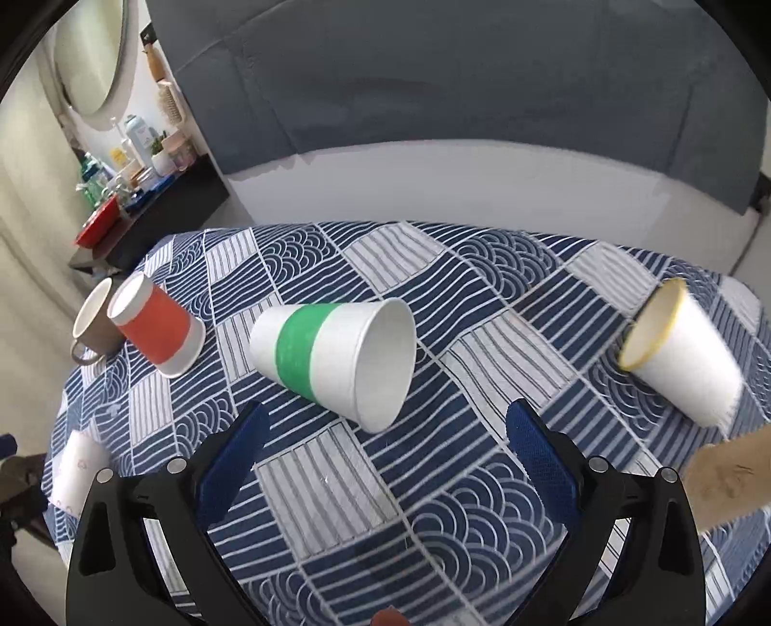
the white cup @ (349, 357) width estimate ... 5.7 cm.
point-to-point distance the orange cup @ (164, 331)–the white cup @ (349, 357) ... 19.4 cm.
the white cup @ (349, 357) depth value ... 13.5 cm.
